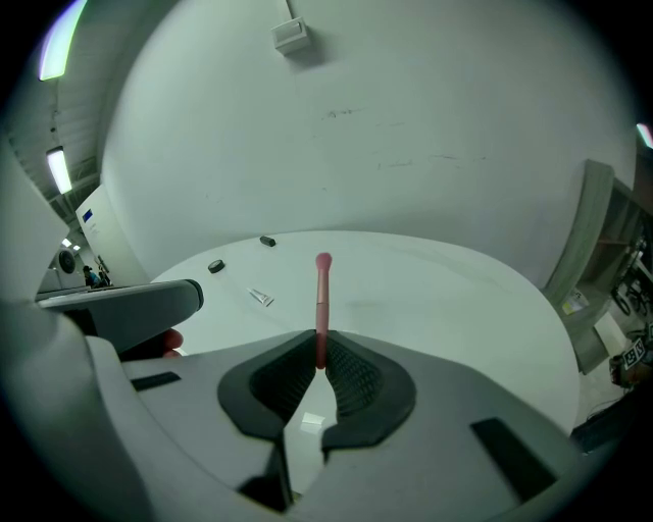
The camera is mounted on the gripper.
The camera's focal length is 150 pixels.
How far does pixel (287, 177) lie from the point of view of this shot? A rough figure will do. Approximately 17 in
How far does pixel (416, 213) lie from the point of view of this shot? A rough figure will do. Approximately 15 in
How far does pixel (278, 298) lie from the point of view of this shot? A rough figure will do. Approximately 11 in
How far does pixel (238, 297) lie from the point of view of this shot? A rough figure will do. Approximately 12 in
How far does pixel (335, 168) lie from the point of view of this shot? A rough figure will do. Approximately 15 in
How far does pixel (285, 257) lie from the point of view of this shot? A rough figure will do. Approximately 16 in
